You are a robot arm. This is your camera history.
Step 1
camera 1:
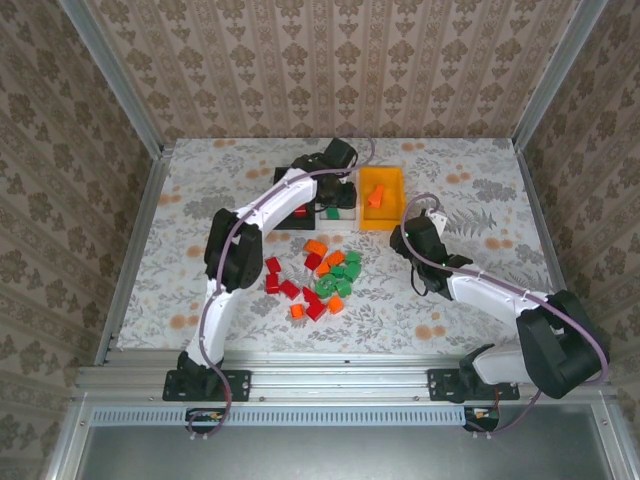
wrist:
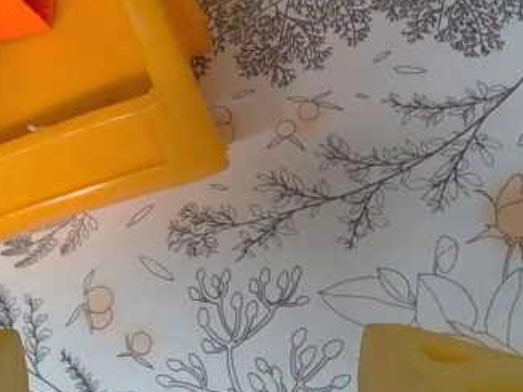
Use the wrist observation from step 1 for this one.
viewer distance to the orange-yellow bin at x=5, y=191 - 18.1 centimeters
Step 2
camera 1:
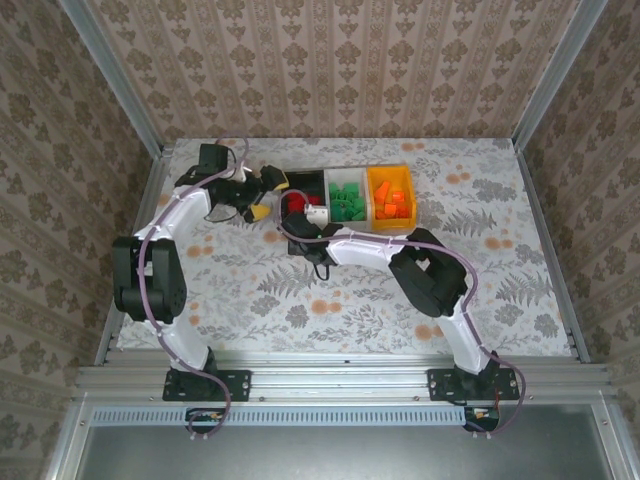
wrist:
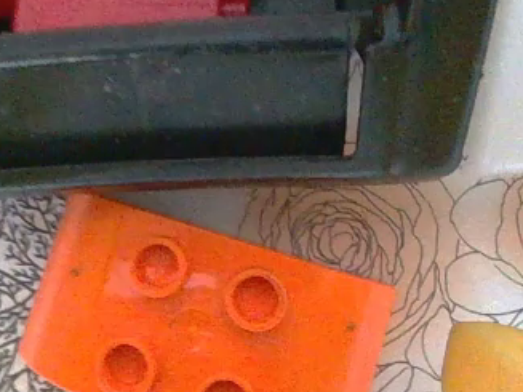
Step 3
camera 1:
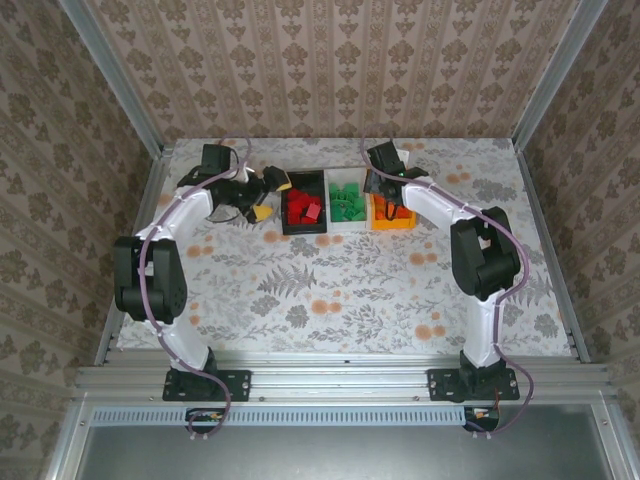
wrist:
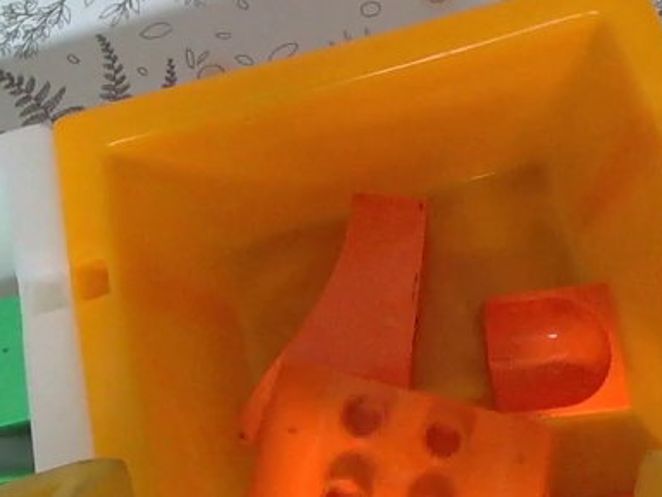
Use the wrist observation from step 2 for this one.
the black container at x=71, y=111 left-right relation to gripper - Left
